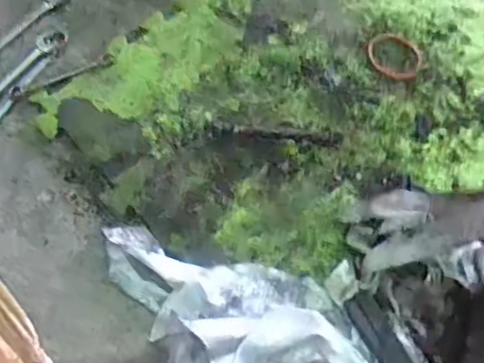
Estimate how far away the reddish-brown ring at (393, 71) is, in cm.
70.7
